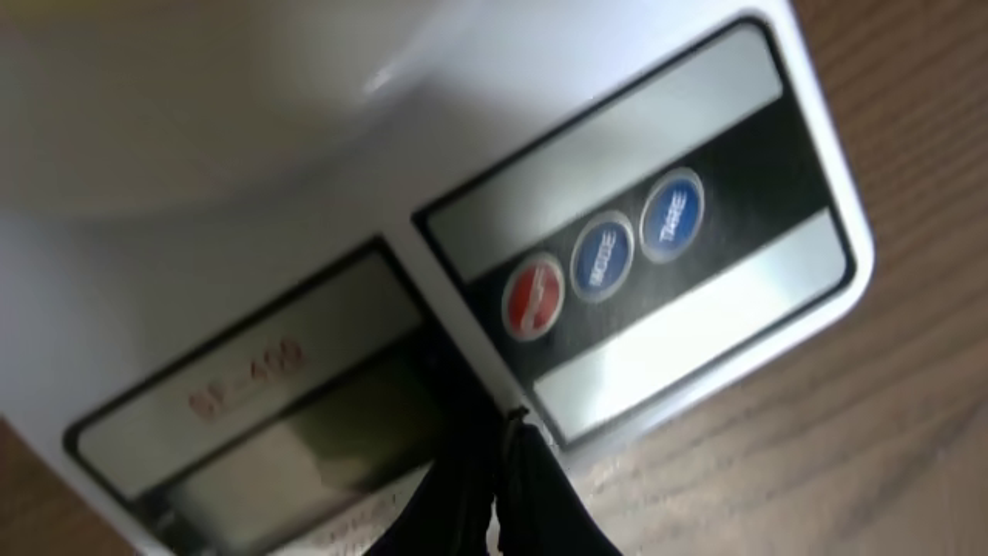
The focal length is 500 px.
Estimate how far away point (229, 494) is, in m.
0.09
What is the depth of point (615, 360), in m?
0.10
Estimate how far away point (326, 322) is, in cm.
8.7
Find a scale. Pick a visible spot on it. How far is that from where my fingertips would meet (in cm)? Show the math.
Where the fingertips would meet: pixel (493, 456), depth ≈ 9.5 cm
Scale: pixel (581, 238), depth ≈ 8.8 cm
Forward = object depth - fingertip depth = 8.8 - 9.5 = -0.7 cm
Right of the fingertips ≈ 1.6 cm
Down from the fingertips ≈ -4.1 cm
Total distance = √(forward² + right² + down²) = √((-0.7)² + 1.6² + (-4.1)²) = 4.5 cm
